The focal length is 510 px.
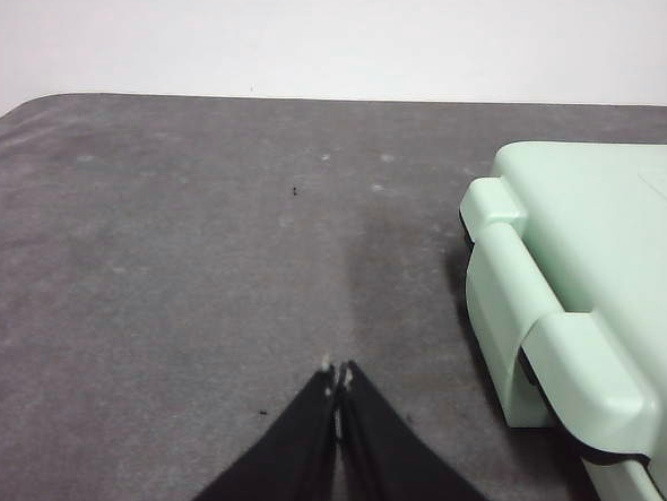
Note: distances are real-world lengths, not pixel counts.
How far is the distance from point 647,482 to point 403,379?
0.125m

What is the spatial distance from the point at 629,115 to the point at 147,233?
24.00 inches

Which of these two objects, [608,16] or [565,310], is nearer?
[565,310]

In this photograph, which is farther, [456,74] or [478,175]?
[456,74]

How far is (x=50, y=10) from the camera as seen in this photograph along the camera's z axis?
625mm

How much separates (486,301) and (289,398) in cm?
11.2

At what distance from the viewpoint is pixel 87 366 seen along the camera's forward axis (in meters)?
0.276

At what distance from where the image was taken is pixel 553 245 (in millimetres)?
244

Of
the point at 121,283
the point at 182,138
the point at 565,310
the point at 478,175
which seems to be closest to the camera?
the point at 565,310

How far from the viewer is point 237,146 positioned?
54.2 centimetres

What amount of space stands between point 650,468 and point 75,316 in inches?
11.70

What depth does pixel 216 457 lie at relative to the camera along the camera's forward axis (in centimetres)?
23.2

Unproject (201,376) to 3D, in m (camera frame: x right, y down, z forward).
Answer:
(-0.070, 0.067, 0.273)

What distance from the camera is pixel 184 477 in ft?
0.734

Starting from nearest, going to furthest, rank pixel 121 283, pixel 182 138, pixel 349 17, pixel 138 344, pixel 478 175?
1. pixel 138 344
2. pixel 121 283
3. pixel 478 175
4. pixel 182 138
5. pixel 349 17

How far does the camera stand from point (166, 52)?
25.74 inches

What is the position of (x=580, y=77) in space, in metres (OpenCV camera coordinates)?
(0.327, -0.229, 0.683)

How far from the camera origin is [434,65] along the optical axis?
26.41 inches

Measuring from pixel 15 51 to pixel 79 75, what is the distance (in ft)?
0.257

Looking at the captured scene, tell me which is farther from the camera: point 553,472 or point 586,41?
point 586,41

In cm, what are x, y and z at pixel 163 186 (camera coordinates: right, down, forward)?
(-15.1, -5.7, 45.9)

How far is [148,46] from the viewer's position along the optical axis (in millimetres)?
650

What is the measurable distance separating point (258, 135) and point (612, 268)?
433 mm
